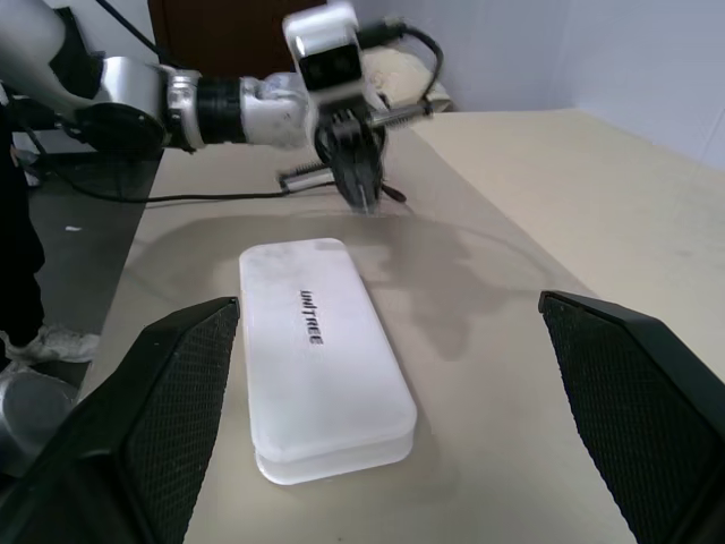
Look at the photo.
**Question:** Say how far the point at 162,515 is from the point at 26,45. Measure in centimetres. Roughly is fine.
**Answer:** 33 centimetres

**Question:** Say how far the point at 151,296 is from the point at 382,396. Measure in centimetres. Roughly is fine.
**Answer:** 20 centimetres

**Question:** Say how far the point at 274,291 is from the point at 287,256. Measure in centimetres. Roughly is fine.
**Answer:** 4 centimetres

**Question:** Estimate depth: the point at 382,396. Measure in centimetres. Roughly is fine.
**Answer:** 23 centimetres

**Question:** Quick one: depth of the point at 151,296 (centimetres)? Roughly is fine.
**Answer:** 34 centimetres

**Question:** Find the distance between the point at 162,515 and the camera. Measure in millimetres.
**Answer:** 64 millimetres

